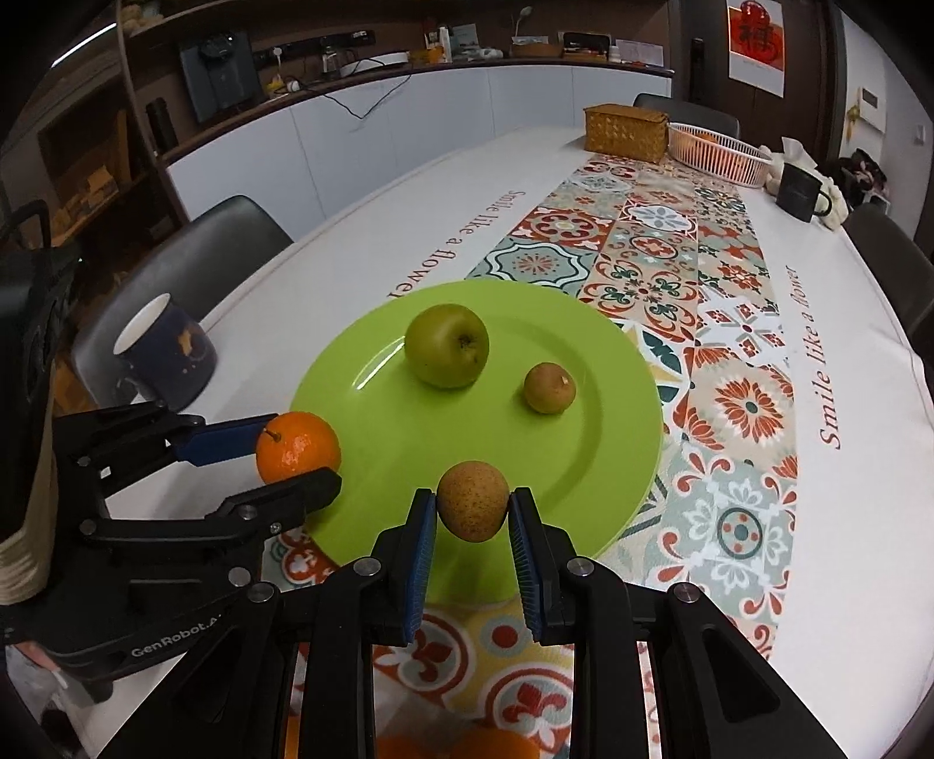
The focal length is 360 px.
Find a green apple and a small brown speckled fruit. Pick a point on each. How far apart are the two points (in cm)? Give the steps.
Green apple: at (446, 345), depth: about 19.3 cm
Small brown speckled fruit: at (473, 500), depth: about 10.8 cm
Gap in the image plane: about 6.3 cm
Depth gap = 19.3 - 10.8 = 8.5 cm
Distance = sqrt(gap in the image plane^2 + depth gap^2) = sqrt(6.3^2 + 8.5^2) = 10.6 cm
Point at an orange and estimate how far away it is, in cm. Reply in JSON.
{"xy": [298, 446], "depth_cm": 14.4}
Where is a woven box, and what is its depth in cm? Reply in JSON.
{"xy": [626, 133], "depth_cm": 49.8}
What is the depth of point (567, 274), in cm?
29.3
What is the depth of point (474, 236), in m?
0.353
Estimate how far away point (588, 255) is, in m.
0.309
